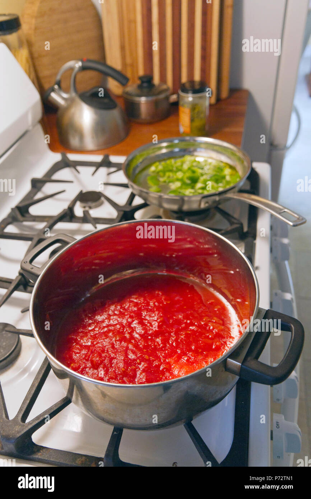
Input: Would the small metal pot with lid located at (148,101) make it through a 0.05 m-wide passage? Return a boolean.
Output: False
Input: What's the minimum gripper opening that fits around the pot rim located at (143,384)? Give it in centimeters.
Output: Roughly 26.8 cm.
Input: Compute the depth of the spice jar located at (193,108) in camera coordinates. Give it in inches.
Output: Around 48.3 in.
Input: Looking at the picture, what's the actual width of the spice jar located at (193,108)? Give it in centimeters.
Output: That'd be about 6.3 cm.
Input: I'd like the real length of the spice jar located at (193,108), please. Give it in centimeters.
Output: My estimate is 11.6 cm.
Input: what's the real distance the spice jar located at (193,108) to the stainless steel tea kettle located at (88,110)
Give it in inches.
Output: The distance is about 8.7 in.
